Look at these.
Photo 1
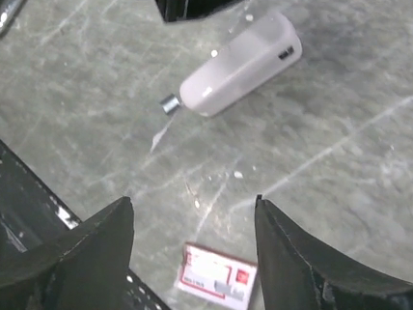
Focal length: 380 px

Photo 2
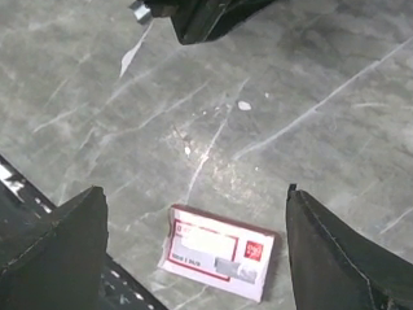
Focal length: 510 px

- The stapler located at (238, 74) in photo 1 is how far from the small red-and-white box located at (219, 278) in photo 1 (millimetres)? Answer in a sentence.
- Measured point to point, the small red-and-white box located at (219, 278) in photo 1 and the stapler located at (238, 74) in photo 1 are 166 millimetres apart.
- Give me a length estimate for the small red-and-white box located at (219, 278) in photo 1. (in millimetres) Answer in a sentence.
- The longest side of the small red-and-white box located at (219, 278) in photo 1 is approximately 65 millimetres.
